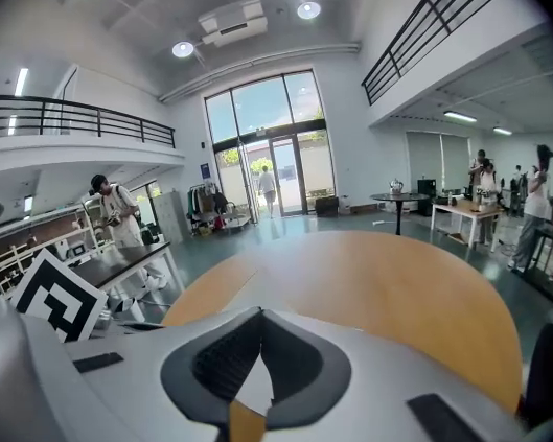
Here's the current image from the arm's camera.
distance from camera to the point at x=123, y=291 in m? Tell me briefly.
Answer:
The depth is 1.54 m.
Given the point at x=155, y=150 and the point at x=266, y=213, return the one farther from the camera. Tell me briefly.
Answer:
The more distant is the point at x=266, y=213.
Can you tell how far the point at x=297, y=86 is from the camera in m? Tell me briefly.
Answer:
Somewhere near 3.51 m.
